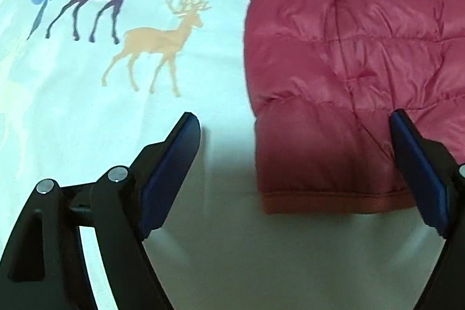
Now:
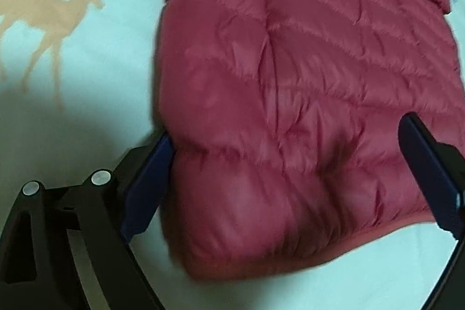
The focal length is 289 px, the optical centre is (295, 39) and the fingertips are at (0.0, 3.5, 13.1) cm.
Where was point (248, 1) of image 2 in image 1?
out of view
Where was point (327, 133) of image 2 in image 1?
[398, 71]
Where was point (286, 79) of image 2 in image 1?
[347, 32]
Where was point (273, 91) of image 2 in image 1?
[337, 45]
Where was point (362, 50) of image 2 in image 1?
out of view
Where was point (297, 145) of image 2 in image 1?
[366, 86]
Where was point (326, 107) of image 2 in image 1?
[394, 48]
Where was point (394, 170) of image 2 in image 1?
out of view
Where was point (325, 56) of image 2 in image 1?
[386, 4]
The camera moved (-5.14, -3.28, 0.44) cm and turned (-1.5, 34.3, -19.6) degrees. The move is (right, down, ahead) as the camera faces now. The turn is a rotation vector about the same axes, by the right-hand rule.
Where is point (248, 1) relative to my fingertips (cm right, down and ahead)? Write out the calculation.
Match in image 1: out of view, so can't triangulate
Estimated depth ≈ 14.4 cm
Right of the camera = (x − centre x) × depth ÷ focal length = (248 − 295) × 14.4 ÷ 289 = -2.3 cm
Down from the camera = (y − centre y) × depth ÷ focal length = (1 − 39) × 14.4 ÷ 289 = -1.9 cm
Offset = (right, down, depth) − fingertips = (-2.3, -1.9, 14.4) − (0.0, 3.5, 13.1) = (-2.3, -5.4, 1.3) cm
Between the fingers? no
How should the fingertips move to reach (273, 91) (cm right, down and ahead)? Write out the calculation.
Match in image 1: (337, 45)
Lens distortion: small
Without the rotation = (337, 45) rotated by (1.5, -34.3, 19.6) degrees = (154, 20)
Shift in x = 154 − 273 = -119 px
Pixels from centre = 154 − 295 = -141 px
Depth = (focal length × move right − pixels from centre × move ahead) ÷ shift = (289 × (-5.14) − (-141) × 0.44) ÷ (-119) = (-1485.46 − (-62.04)) ÷ (-119) = -1423.42 ÷ (-119) = 12.0 cm
Right of the camera = (x − centre x) × depth ÷ focal length = (273 − 295) × 12.0 ÷ 289 = -0.9 cm
Down from the camera = (y − centre y) × depth ÷ focal length = (91 − 39) × 12.0 ÷ 289 = 2.2 cm
Offset = (right, down, depth) − fingertips = (-0.9, 2.2, 12.0) − (0.0, 3.5, 13.1) = (-0.9, -1.3, -1.1) cm
Between the fingers? maybe
